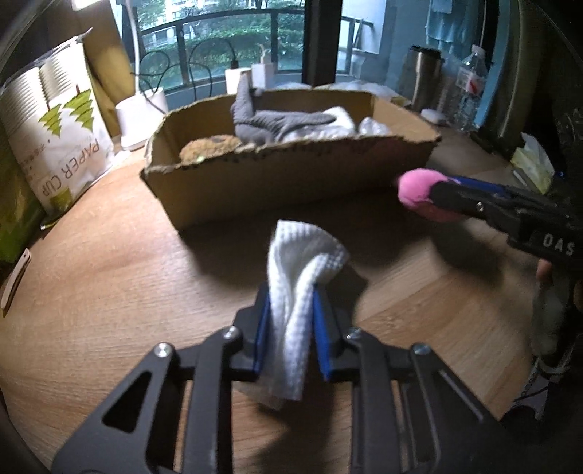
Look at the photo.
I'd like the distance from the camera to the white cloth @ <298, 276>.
Around 4.6 inches.
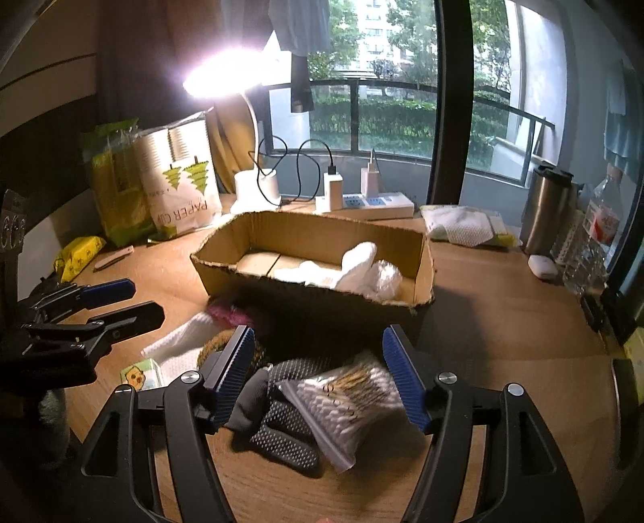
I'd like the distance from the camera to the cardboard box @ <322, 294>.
Around 8.3 inches.
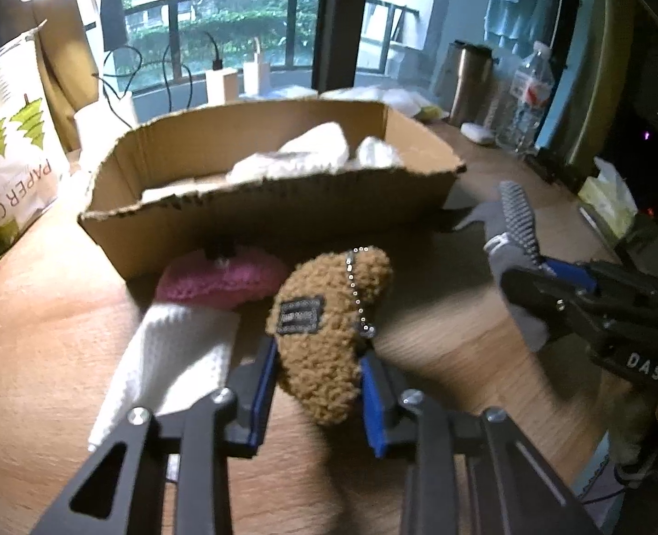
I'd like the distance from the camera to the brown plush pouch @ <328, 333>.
Around 4.0 inches.
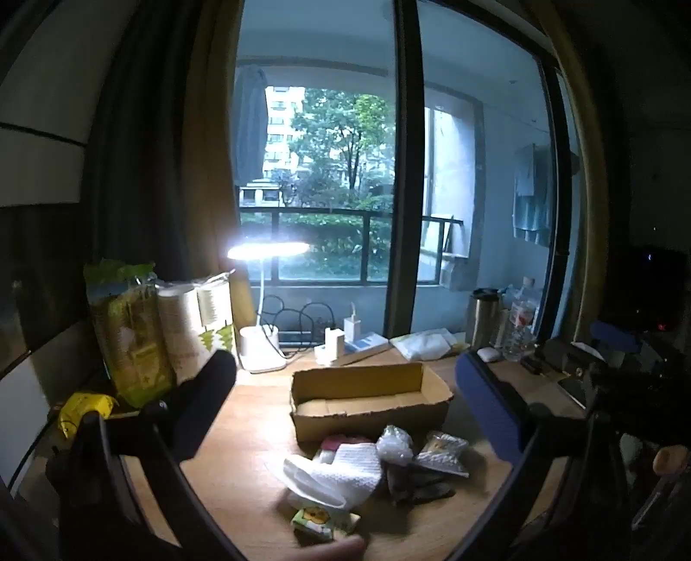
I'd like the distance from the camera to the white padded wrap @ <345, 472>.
Around 9.9 inches.
